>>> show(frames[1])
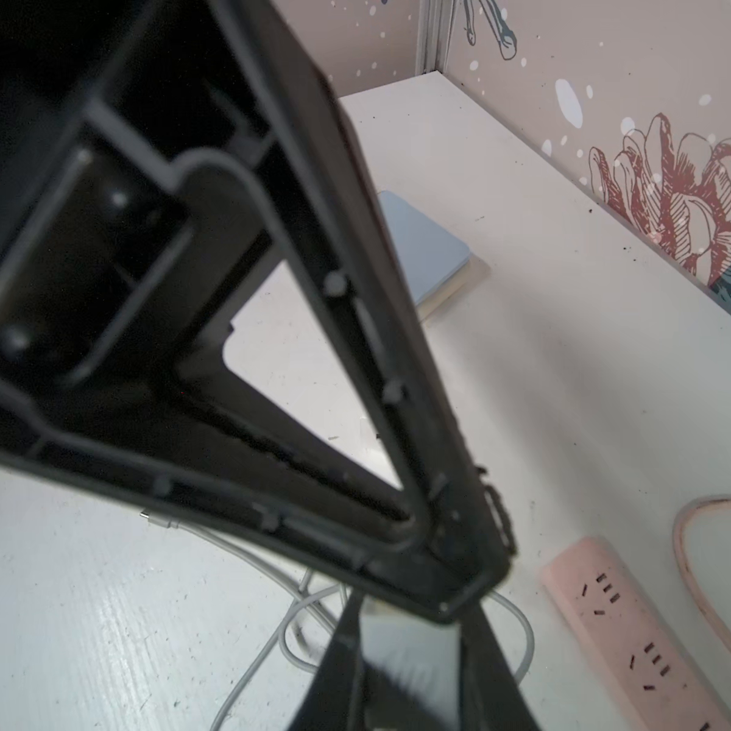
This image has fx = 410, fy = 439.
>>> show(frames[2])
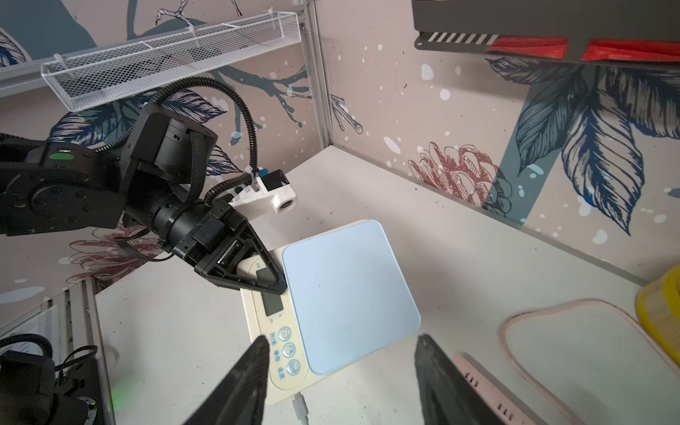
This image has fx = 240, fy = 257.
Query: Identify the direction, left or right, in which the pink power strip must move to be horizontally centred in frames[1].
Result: left
